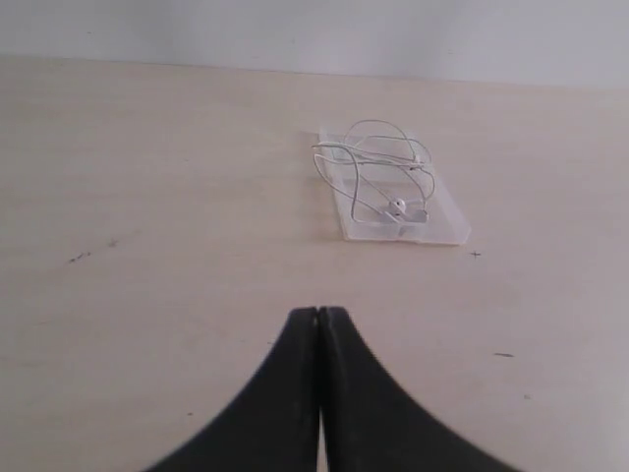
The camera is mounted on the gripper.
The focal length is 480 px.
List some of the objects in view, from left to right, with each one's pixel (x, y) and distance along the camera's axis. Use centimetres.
- white cable: [343, 152], 52.6 cm
- white plastic tray: [445, 224], 45.3 cm

